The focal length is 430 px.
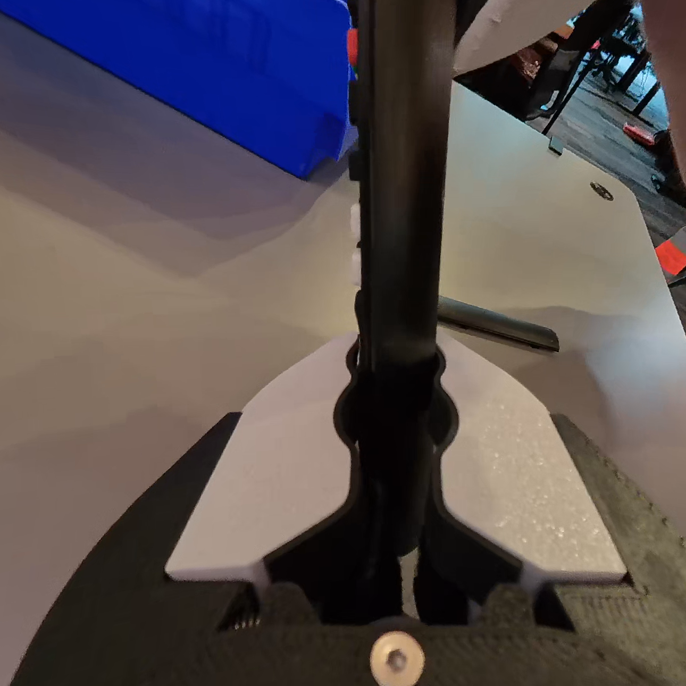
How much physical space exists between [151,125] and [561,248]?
32.6 centimetres

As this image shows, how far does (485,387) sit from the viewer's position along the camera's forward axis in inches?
3.75

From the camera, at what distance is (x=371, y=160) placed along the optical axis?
0.278 ft

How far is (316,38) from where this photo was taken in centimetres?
23.0

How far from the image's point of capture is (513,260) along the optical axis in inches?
13.07

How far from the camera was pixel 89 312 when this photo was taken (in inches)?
7.45

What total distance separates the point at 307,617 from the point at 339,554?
0.049ft

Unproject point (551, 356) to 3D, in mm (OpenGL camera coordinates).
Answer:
(141, -9, -271)

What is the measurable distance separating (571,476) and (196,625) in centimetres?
6.3

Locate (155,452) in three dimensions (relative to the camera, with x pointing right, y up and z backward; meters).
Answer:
(-0.065, -0.040, -0.162)

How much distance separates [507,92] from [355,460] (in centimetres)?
228.5

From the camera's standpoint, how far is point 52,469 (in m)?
0.149

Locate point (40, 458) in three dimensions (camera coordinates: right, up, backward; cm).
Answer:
(-9.6, -3.8, -15.1)

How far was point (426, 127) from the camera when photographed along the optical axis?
80 mm

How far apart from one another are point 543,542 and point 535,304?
0.272 metres

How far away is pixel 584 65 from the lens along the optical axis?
2868mm

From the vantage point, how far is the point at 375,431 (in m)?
0.108
